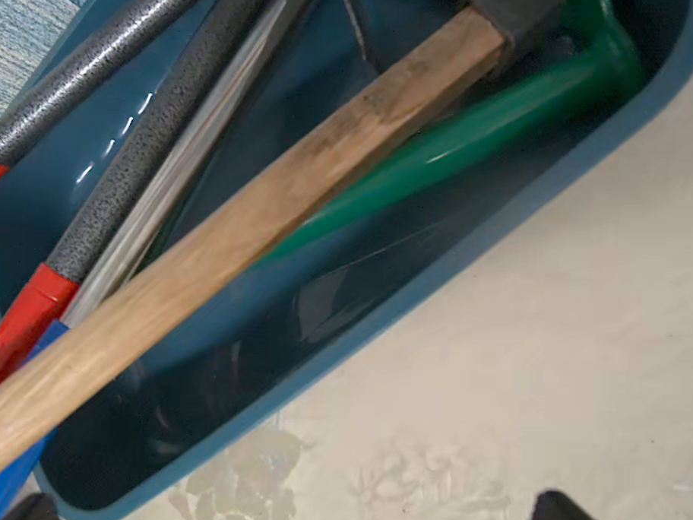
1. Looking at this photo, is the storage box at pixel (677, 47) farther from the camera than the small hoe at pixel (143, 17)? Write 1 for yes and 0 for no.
0
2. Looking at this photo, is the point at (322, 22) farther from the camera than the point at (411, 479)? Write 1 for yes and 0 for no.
1
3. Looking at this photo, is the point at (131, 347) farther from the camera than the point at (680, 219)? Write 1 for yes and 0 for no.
0
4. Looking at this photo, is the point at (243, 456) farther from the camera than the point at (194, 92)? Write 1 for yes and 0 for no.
1
